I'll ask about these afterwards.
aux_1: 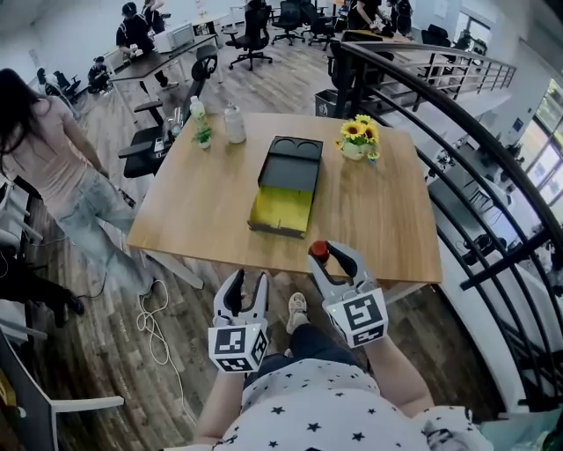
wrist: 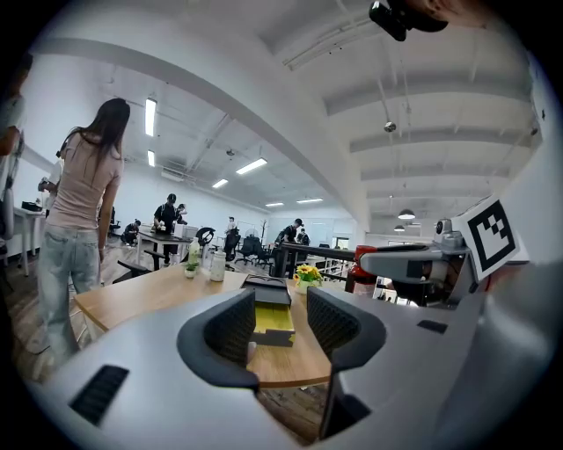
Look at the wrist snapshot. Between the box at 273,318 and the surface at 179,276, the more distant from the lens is the surface at 179,276.
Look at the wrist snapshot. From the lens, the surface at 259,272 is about 3.60 meters away.
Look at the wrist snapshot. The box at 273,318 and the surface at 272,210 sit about 6.22 meters from each other.
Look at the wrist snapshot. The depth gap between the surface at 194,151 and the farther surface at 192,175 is 1.23 meters.
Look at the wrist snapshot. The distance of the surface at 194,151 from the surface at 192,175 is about 1.58 meters.
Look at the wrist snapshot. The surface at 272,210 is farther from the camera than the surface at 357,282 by 6.38 meters.
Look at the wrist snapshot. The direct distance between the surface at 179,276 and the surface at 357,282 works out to 0.80 meters.
